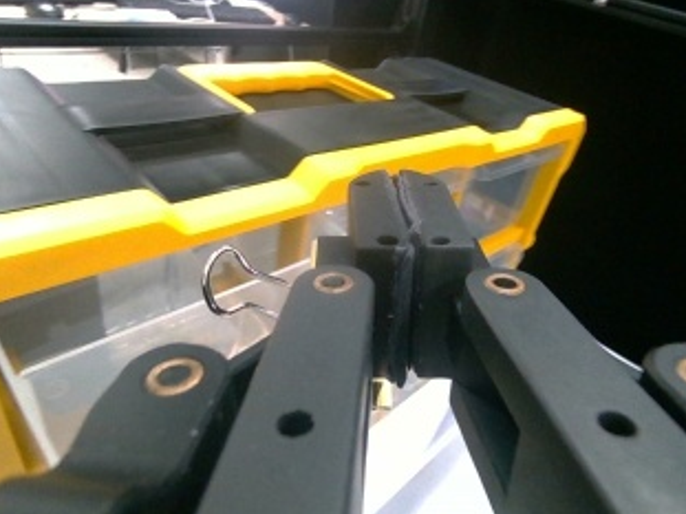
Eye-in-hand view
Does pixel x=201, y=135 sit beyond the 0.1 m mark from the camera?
Yes
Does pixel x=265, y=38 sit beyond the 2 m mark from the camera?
No
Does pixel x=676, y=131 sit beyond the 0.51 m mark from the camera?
Yes
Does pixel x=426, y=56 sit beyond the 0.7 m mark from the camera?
Yes
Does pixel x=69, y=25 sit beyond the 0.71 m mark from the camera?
Yes
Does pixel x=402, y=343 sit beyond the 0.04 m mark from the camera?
Yes
